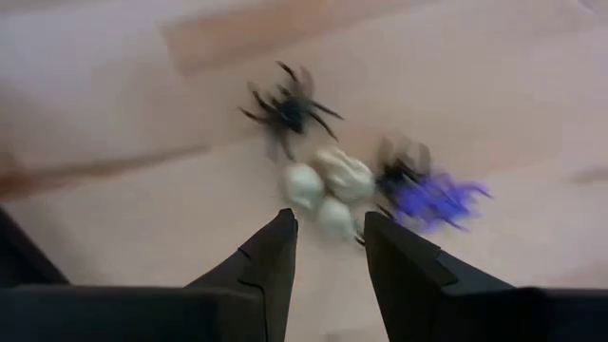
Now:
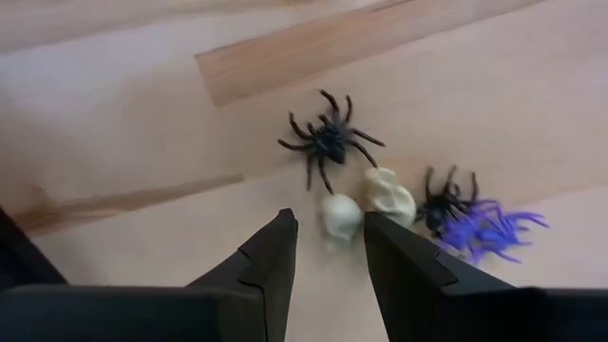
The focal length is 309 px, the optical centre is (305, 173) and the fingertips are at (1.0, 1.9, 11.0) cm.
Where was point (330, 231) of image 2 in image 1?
[291, 197]
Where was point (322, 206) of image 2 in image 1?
[284, 174]
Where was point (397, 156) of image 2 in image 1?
[354, 127]
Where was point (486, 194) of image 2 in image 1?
[438, 166]
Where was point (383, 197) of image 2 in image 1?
[343, 169]
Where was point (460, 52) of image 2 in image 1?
[410, 32]
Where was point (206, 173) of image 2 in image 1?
[173, 142]
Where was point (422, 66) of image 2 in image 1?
[377, 44]
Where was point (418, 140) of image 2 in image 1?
[372, 113]
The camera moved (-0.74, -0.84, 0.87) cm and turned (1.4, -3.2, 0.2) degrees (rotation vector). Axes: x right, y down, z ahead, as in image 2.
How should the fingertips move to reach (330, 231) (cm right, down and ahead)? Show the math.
Same point in image 1: (291, 197)
Lens distortion: small
With the camera's turn undone = (291, 197) rotated by (-1.4, 3.2, -0.2) degrees = (308, 205)
Shift in y = 205 - 231 = -26 px
Pixels from centre = 205 - 173 = 32 px
Depth = (focal length * move down - pixels from centre * move ahead) / shift = (309 * (-0.84) - 32 * 0.87) / (-26) = (-259.56 - 27.84) / (-26) = -287.4 / (-26) = 11.1 cm
Right of the camera = (x - centre x) * depth / focal length = (330 - 305) * 11.1 / 309 = 0.9 cm
Down from the camera = (y - centre y) * depth / focal length = (231 - 173) * 11.1 / 309 = 2.1 cm
From the fingertips = (right, down, depth) - fingertips = (0.9, 2.1, 11.1) - (1.0, 1.9, 11.0) = (-0.1, 0.2, 0.1) cm
Between the fingers? yes
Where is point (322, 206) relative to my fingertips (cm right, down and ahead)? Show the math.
Same point in image 1: (284, 174)
Lens distortion: small
With the camera's turn undone = (284, 174) rotated by (-1.4, 3.2, -0.2) degrees = (301, 182)
Shift in y = 182 - 206 = -24 px
Pixels from centre = 182 - 173 = 9 px
Depth = (focal length * move down - pixels from centre * move ahead) / shift = (309 * (-0.84) - 9 * 0.87) / (-24) = (-259.56 - 7.83) / (-24) = -267.39 / (-24) = 11.1 cm
Right of the camera = (x - centre x) * depth / focal length = (322 - 305) * 11.1 / 309 = 0.6 cm
Down from the camera = (y - centre y) * depth / focal length = (206 - 173) * 11.1 / 309 = 1.2 cm
From the fingertips = (right, down, depth) - fingertips = (0.6, 1.2, 11.1) - (1.0, 1.9, 11.0) = (-0.4, -0.7, 0.1) cm
Between the fingers? yes
